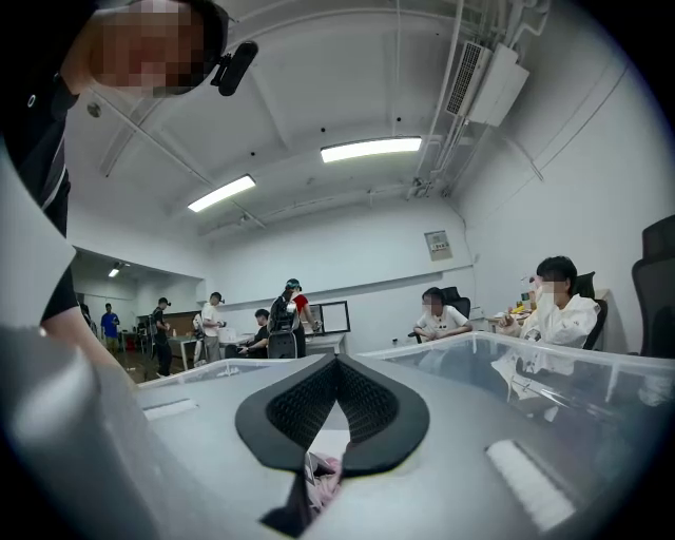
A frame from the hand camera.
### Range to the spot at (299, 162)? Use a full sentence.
The distance from the camera to the spot at (299, 162) is 1.93 metres.

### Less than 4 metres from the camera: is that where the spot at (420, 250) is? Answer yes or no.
yes

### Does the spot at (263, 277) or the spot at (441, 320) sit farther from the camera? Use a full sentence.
Comparing the spot at (263, 277) with the spot at (441, 320), the object at greater depth is the spot at (263, 277).

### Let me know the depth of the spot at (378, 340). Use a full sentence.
The spot at (378, 340) has a depth from the camera of 2.53 metres.

